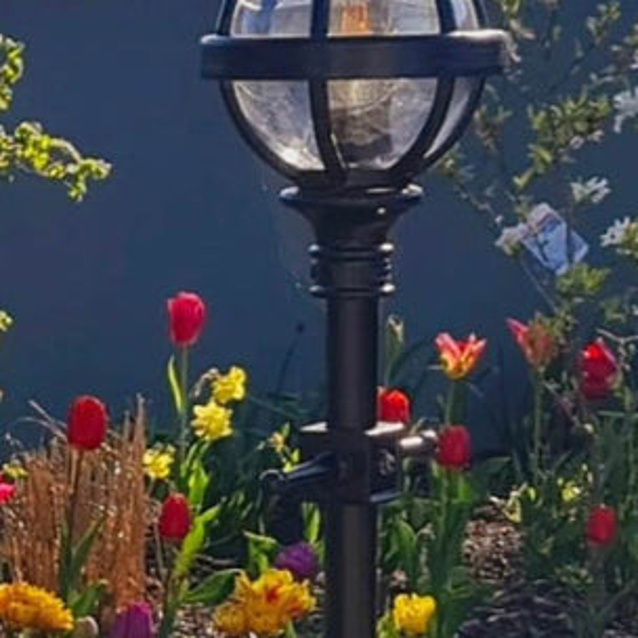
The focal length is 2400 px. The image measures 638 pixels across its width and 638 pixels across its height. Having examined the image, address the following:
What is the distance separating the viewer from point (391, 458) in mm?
2723

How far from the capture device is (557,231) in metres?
5.30

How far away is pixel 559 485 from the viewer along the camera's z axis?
16.4 feet

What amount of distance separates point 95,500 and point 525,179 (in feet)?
4.57

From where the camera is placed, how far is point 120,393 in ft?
19.5

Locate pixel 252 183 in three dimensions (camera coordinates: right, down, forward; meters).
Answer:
(-0.17, -0.35, 6.11)

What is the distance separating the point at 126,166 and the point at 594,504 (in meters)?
1.65

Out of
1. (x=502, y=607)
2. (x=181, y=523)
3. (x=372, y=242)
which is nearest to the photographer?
(x=372, y=242)

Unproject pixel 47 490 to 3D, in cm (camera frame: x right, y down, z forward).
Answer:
(-48, 30, 426)

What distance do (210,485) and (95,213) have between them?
3.31 ft

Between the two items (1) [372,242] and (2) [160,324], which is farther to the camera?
(2) [160,324]

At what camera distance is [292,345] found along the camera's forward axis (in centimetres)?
628

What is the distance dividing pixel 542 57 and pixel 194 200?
3.62 ft

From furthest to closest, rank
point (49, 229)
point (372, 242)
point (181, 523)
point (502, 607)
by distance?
point (49, 229), point (502, 607), point (181, 523), point (372, 242)

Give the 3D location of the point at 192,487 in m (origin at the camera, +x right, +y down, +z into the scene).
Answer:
(-0.24, 0.32, 4.57)

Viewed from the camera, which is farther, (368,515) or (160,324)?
(160,324)

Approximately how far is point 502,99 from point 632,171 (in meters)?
0.81

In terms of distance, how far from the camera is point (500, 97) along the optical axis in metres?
6.35

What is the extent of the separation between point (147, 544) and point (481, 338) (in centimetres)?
203

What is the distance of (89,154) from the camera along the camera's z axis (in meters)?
5.80

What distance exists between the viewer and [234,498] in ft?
16.3

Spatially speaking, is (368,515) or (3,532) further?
(3,532)

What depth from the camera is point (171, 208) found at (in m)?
5.99
